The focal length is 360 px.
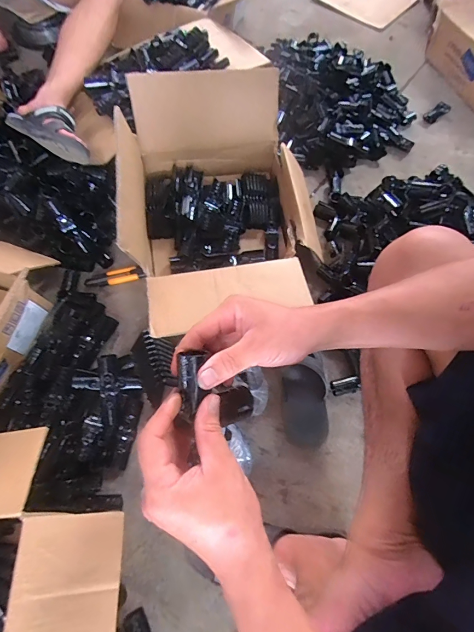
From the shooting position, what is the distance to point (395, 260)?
1.513 ft

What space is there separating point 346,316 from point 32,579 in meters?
0.526

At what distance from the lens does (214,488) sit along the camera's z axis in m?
0.287

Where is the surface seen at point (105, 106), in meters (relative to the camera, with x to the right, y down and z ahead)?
(-0.315, -0.504, 0.875)

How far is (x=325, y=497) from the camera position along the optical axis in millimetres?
668

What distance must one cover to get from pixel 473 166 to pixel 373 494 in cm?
94.9

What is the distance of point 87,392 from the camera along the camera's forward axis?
72.3cm

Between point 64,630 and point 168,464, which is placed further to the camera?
point 64,630

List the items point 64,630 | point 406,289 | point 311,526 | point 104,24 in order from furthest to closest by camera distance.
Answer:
point 104,24
point 311,526
point 64,630
point 406,289

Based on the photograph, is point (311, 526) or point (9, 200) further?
point (9, 200)

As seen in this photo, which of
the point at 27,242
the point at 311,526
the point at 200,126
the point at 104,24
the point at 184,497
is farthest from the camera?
the point at 104,24

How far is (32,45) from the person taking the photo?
4.437 feet

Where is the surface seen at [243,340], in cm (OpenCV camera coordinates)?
(0.6, 2.3, 33.5)

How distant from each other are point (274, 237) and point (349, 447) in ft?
1.539

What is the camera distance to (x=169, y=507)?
274mm

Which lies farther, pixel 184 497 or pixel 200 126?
pixel 200 126

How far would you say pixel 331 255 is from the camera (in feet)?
2.705

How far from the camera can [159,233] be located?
82.7cm

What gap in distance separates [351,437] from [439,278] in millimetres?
453

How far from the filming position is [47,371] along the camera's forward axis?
2.330 ft

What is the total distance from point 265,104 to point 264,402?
0.613 metres

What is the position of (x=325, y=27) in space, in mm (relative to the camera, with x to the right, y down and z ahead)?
(317, -1029, 1296)

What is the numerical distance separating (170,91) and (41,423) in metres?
0.696
